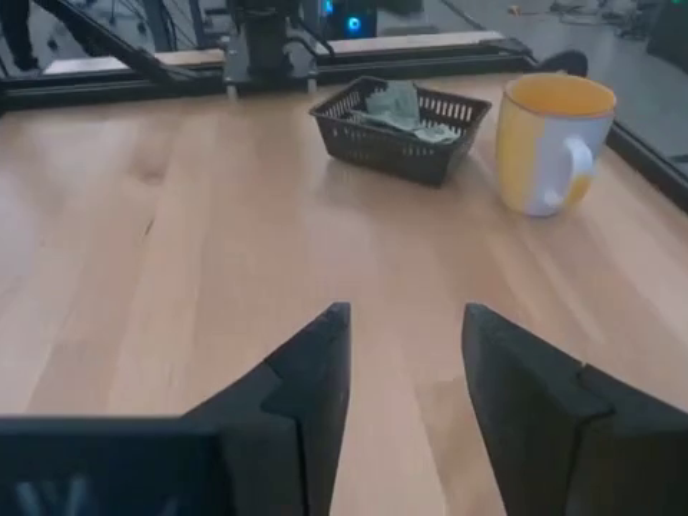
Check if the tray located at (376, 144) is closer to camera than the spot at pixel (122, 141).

Yes.

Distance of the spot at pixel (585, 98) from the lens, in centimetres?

Around 38.1 cm.

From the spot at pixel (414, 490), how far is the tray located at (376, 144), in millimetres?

Around 314 mm.

